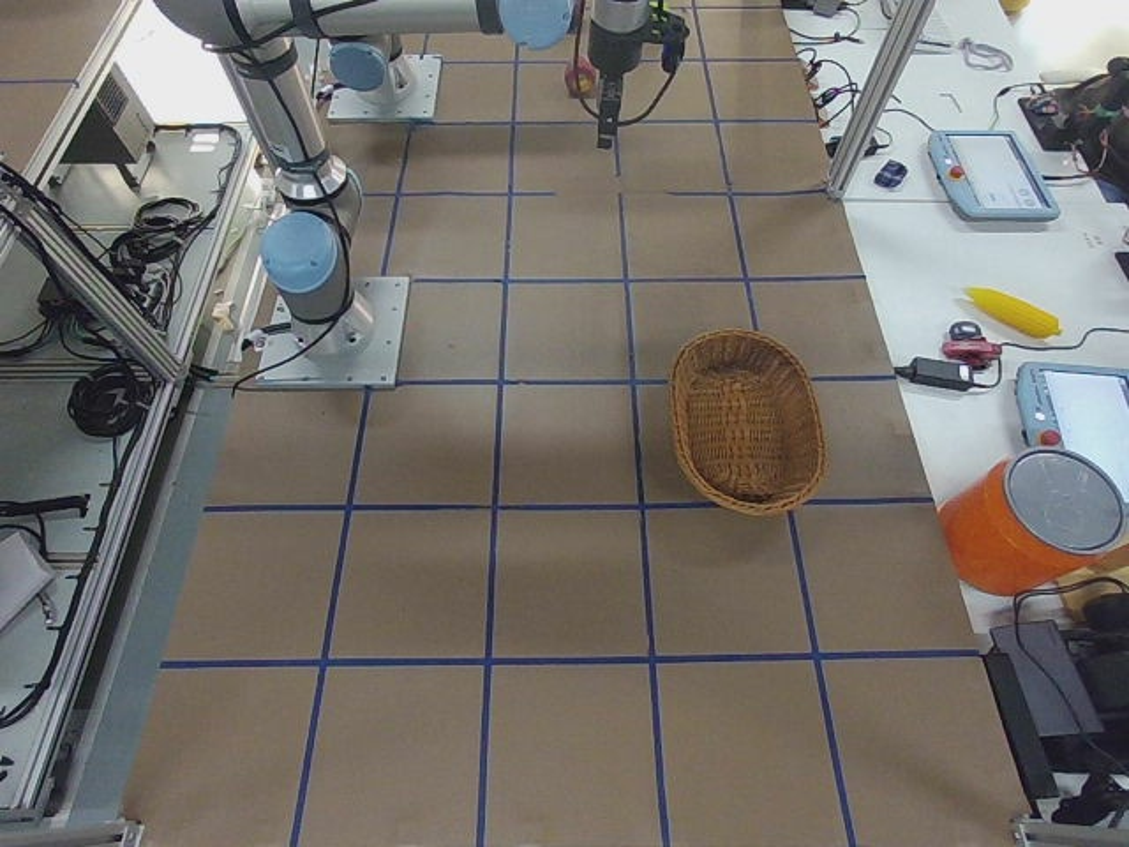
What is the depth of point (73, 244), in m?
1.557
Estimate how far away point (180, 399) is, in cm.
200.5
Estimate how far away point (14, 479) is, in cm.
180.3
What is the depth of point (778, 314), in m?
1.255
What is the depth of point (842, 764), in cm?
87.8
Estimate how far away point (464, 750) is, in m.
0.890
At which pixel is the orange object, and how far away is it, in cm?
(1034, 519), 91.1 cm
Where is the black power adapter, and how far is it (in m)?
(923, 367), 1.262 m
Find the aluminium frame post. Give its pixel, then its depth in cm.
(904, 41), 110.0 cm
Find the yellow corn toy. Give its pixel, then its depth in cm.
(1006, 311), 130.8 cm
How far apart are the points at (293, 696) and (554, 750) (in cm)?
38.1
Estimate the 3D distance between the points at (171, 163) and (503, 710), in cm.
247.4
